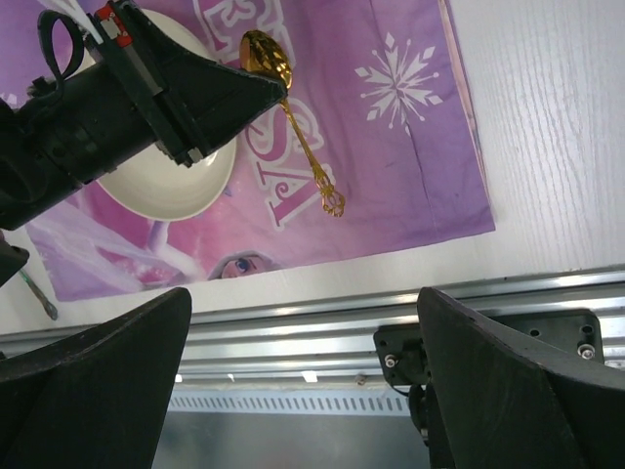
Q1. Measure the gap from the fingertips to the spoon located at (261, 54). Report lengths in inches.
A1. Around 7.7 in.

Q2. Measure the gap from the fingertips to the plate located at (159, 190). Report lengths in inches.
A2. Around 12.8 in.

